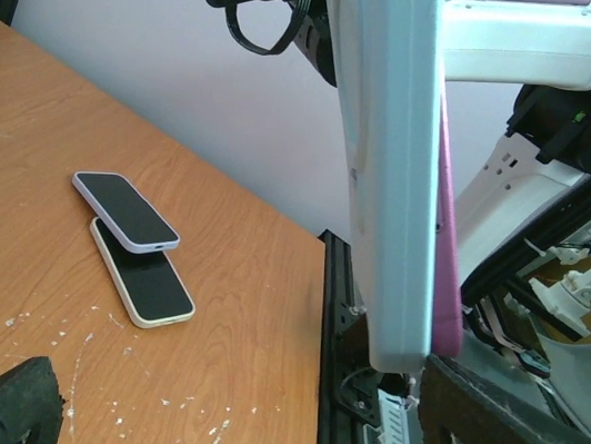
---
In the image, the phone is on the left.
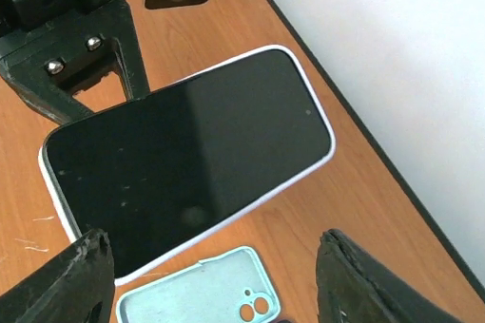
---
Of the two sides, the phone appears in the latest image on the left.
